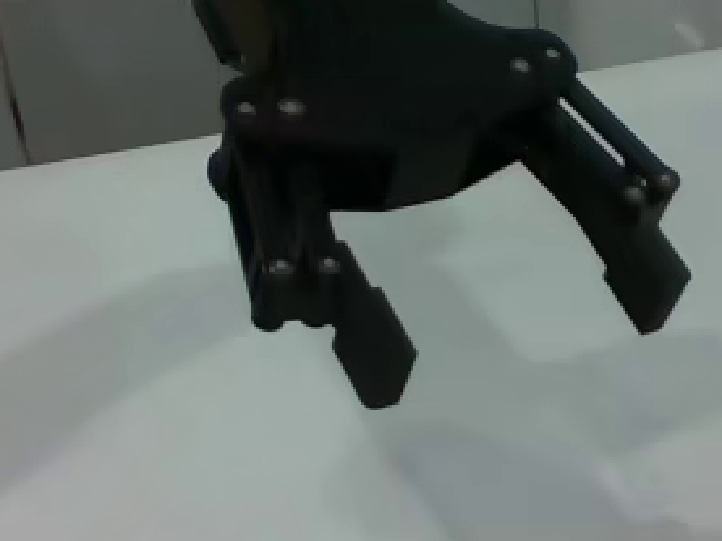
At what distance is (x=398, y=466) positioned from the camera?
1.685 ft

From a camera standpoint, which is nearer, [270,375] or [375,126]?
[375,126]

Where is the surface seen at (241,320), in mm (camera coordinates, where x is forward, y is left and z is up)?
(604, 45, -19)

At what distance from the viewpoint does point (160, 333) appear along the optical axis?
0.601 m

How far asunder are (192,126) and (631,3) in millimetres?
613

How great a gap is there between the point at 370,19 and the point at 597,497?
0.640ft

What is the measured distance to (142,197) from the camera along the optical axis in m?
0.705

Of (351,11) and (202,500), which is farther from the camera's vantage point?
(202,500)

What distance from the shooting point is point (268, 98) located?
13.99 inches

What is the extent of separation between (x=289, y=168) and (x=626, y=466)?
0.646ft

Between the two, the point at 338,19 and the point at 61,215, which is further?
the point at 61,215

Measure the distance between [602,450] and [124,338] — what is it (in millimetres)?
191

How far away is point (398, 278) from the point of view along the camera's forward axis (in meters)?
0.623

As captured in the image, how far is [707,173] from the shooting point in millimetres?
683

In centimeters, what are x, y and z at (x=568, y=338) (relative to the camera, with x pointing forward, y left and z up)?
(57.4, -7.6, -2.5)

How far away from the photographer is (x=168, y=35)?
2056 mm

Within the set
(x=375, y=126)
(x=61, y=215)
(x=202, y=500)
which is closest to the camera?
(x=375, y=126)

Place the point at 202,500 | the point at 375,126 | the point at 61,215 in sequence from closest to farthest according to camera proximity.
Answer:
the point at 375,126, the point at 202,500, the point at 61,215

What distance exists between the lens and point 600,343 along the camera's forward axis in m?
0.569

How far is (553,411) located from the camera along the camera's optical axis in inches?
21.05

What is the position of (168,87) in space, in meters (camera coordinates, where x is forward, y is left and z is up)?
(2.090, 0.253, 0.241)

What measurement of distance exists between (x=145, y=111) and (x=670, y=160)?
147.7 centimetres

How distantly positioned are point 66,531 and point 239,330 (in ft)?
0.401
